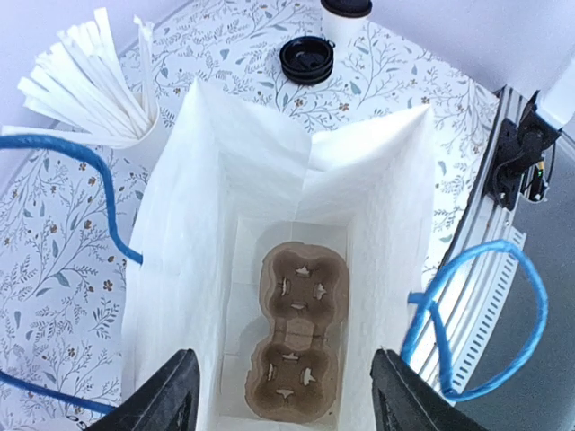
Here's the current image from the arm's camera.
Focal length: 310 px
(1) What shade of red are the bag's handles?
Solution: They aren't red; they're blue.
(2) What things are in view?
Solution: Paper bag, cup carrier, white straws, black lids, patterned tablecloth, gripper fingers
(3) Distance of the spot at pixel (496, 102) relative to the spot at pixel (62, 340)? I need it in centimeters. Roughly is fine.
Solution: The segment joining the spot at pixel (62, 340) and the spot at pixel (496, 102) has a length of 90 cm.
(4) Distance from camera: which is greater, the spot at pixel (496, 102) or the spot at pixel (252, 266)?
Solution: Between the spot at pixel (496, 102) and the spot at pixel (252, 266), the greater distance from the camera belongs to the spot at pixel (496, 102).
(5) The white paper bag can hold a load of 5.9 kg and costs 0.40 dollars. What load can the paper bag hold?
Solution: 5.9 kg
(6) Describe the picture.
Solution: A gripper's view looks down into an open white paper bag with blue handles and a brown cup carrier at the bottom, on a floral-patterned surface with white straws and black lids nearby.
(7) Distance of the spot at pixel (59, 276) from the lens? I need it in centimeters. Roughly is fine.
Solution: The depth of the spot at pixel (59, 276) is 38 cm.
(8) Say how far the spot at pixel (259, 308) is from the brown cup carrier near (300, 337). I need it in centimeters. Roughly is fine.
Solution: Straight-line distance, the spot at pixel (259, 308) to the brown cup carrier near (300, 337): 8 cm.
